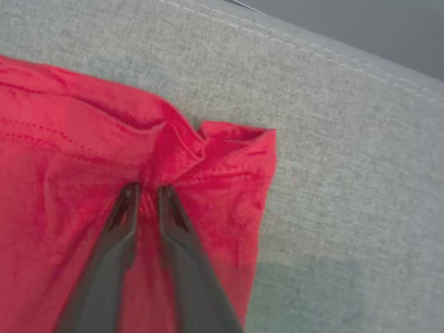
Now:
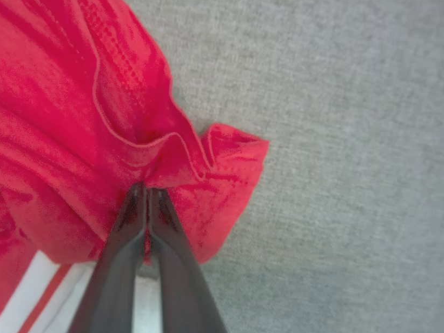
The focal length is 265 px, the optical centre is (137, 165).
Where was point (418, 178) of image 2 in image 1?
out of view
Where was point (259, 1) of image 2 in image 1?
out of view
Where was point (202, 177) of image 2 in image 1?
moved
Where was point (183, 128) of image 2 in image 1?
moved
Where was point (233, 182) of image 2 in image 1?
moved
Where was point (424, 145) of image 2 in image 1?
out of view
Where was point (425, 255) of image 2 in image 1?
out of view
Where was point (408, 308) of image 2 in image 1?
out of view
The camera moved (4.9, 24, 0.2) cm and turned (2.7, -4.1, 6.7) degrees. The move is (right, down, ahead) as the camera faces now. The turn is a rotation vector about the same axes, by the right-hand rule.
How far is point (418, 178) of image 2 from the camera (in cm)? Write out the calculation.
In image 1: out of view, so can't triangulate
Depth by eye ≈ 10.0 cm
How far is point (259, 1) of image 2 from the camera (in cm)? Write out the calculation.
In image 1: out of view, so can't triangulate
Depth by eye ≈ 9.1 cm
